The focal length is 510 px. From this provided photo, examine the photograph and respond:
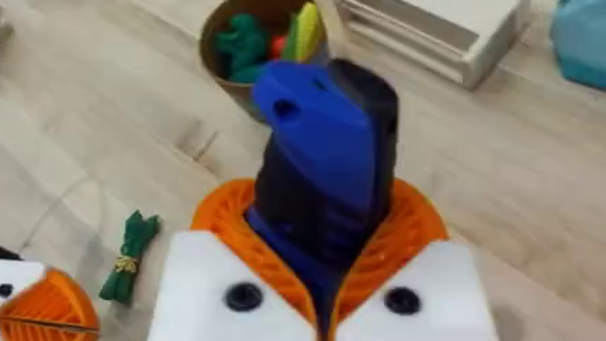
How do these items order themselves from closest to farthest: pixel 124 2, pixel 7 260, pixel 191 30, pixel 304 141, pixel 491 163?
pixel 304 141 → pixel 7 260 → pixel 491 163 → pixel 191 30 → pixel 124 2

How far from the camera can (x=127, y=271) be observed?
565mm

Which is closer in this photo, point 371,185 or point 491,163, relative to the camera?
point 371,185

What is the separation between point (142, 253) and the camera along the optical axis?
0.584 meters

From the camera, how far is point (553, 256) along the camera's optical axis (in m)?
0.458

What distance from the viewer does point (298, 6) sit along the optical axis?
0.589 m

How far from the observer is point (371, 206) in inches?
6.00

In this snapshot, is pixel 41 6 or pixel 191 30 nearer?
pixel 191 30

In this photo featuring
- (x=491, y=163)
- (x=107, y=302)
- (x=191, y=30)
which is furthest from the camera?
(x=191, y=30)

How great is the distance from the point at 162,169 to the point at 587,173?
46.5 centimetres

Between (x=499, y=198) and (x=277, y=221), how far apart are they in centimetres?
38.8

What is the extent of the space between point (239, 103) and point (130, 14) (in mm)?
325

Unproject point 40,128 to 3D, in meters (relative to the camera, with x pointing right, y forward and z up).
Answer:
(-0.370, 0.728, 0.060)

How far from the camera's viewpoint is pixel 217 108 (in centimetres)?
64.8

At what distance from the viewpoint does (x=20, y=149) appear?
0.721m

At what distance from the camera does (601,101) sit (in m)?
0.507

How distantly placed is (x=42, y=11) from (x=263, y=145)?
51.1 cm

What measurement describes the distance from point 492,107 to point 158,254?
398mm

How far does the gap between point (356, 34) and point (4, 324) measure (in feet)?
1.547

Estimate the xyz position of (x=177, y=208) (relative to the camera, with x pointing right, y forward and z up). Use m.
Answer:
(-0.145, 0.599, -0.044)

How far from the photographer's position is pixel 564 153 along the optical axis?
496mm

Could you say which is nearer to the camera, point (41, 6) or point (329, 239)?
point (329, 239)

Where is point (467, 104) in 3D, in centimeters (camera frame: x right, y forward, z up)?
(17.7, 54.9, 7.1)
